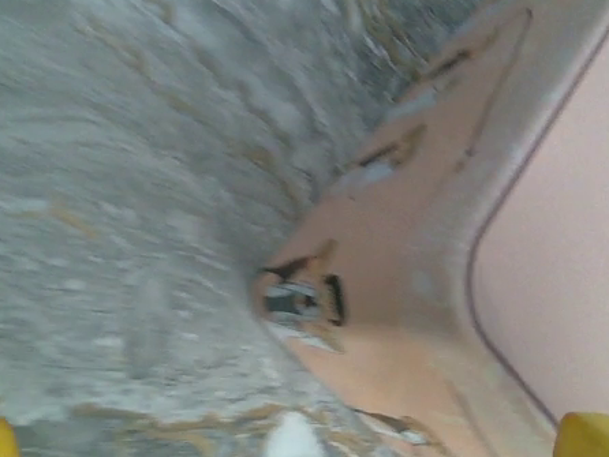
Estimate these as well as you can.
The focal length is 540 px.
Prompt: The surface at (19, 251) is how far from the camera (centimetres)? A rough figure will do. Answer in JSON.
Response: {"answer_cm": 13}

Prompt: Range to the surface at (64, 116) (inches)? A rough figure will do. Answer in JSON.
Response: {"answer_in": 6}

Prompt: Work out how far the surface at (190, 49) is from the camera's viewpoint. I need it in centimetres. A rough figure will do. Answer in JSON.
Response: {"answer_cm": 16}

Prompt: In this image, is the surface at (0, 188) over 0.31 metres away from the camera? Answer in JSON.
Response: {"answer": false}

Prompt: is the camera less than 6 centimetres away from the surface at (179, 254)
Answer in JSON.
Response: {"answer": false}

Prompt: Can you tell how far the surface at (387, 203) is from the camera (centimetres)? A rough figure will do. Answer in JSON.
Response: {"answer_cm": 13}

